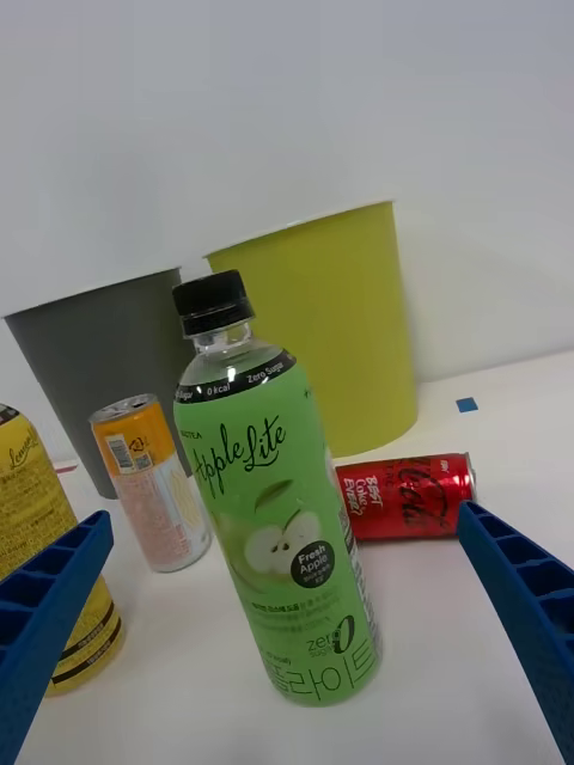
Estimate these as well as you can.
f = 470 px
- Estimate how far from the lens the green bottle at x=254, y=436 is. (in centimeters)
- 18.5 cm.
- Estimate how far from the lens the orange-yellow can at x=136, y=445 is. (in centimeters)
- 33.8 cm.
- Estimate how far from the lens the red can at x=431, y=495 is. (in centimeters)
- 30.0 cm.
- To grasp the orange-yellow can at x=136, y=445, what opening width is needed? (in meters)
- 0.051 m.
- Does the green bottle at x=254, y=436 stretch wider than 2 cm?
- Yep.
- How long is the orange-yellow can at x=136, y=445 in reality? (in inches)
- 5.5 in.
